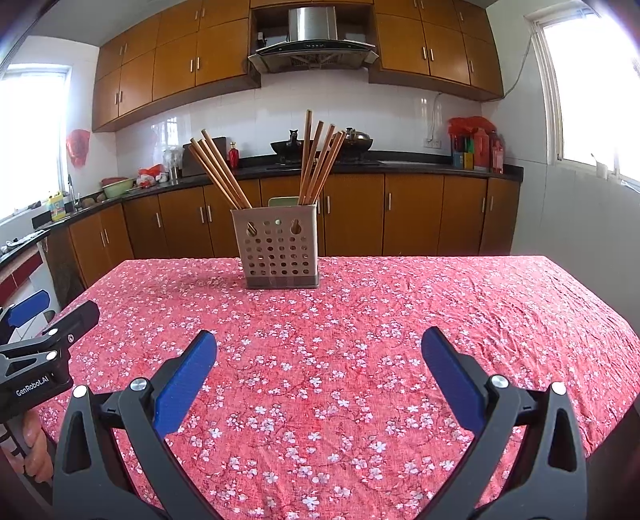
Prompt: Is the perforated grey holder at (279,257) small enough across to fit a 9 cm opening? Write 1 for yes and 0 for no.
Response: 0

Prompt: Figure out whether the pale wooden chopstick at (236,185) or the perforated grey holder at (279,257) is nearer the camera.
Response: the pale wooden chopstick

